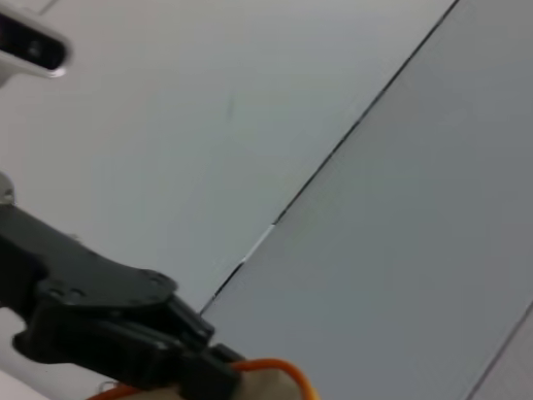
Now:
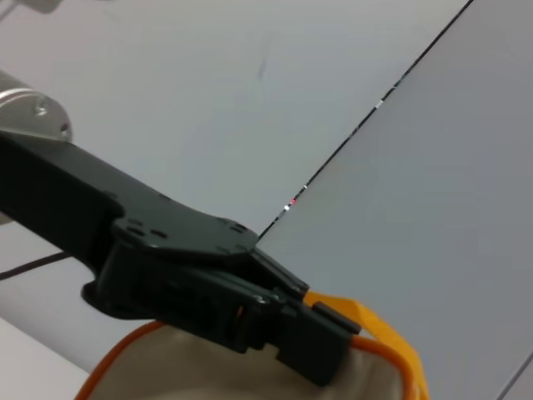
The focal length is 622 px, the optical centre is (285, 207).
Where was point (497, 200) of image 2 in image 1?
[447, 233]
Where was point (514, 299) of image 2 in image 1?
[464, 327]
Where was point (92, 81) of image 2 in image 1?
[61, 133]
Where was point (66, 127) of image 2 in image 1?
[10, 191]
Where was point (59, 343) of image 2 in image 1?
[34, 386]
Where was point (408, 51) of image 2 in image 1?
[365, 92]
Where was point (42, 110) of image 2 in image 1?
out of view
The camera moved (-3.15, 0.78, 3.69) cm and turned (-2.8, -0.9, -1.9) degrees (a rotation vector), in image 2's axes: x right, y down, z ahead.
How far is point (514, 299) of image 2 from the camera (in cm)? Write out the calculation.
In image 1: (464, 327)
Lens distortion: small
Without the rotation = (464, 327) rotated by (2.8, 0.9, 1.9) degrees = (470, 302)
Parallax in x = 470 - 514 = -44 px
Pixels from centre = 470 - 285 = 185 px
Depth = (focal length * move right - pixels from centre * move ahead) / parallax = (622 * (-3.15) - 185 * 3.69) / (-44) = (-1959.3 - 682.65) / (-44) = -2641.95 / (-44) = 60.0 cm
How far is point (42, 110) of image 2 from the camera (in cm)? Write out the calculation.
In image 1: out of view, so can't triangulate
Depth by eye ~ 22.7 cm
